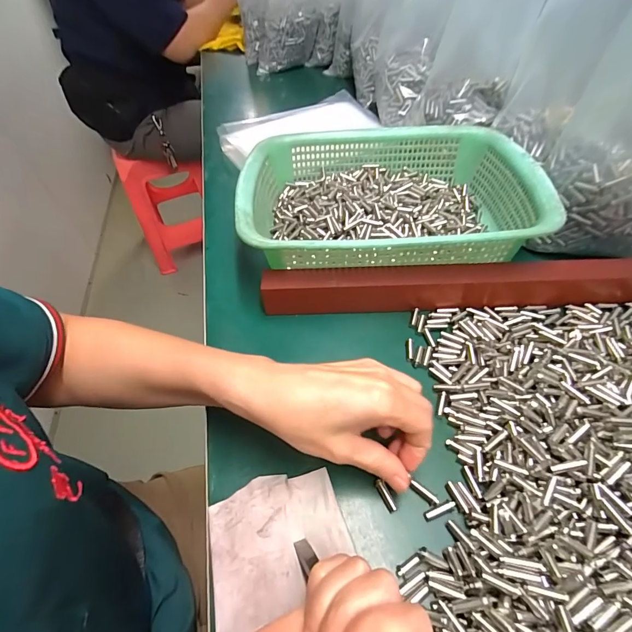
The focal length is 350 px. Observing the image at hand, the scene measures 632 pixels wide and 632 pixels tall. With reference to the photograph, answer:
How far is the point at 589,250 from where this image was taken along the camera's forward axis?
0.362 metres

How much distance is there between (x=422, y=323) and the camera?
332mm

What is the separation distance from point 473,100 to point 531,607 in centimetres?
52.0

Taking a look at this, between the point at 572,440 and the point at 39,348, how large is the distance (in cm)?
37.1

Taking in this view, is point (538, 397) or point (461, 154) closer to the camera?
point (538, 397)

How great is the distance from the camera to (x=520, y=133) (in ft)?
1.322

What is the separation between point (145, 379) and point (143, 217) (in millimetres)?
1298

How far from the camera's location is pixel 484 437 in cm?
25.6

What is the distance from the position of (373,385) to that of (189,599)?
274 mm

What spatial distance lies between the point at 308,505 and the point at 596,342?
267 millimetres

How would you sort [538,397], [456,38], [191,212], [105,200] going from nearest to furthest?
[538,397] < [456,38] < [105,200] < [191,212]

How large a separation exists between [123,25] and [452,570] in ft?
3.916

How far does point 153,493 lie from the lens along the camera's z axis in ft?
1.463

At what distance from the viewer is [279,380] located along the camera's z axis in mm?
218

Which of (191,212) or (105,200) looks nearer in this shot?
(105,200)

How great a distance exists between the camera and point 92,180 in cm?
158.6

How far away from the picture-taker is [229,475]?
25.5 centimetres

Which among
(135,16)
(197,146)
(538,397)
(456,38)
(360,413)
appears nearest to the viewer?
(360,413)

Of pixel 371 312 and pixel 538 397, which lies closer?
pixel 538 397

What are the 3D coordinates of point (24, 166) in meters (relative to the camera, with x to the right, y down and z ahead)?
(-1.217, -0.624, 1.479)

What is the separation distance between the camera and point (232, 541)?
225 mm

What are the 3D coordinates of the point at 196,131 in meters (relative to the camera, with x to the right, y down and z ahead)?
(-0.389, -0.601, 1.155)

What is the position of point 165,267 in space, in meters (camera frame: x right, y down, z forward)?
(-0.634, -0.204, 1.496)
